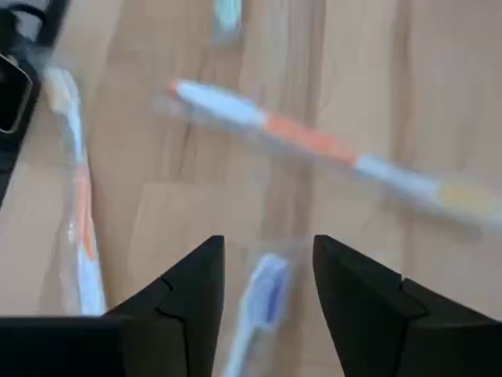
**Question:** Along the approach axis, how far is the blue-headed toothbrush ahead of the jaws? Tell me briefly.
**Answer:** 3.5 cm along the approach axis.

